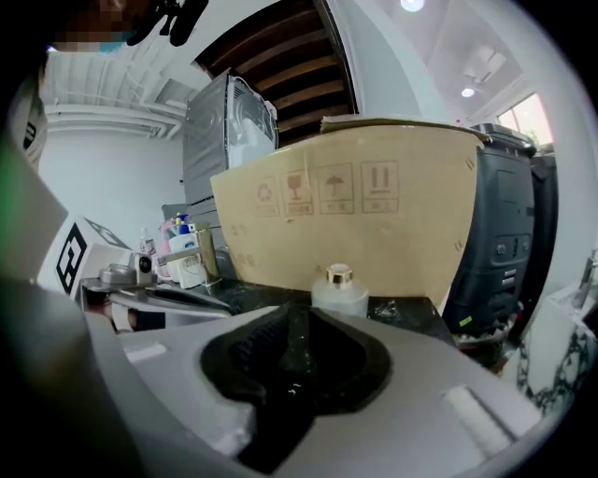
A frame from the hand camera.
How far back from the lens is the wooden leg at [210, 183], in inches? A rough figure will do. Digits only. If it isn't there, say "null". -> null
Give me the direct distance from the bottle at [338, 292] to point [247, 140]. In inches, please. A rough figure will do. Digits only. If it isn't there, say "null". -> 35
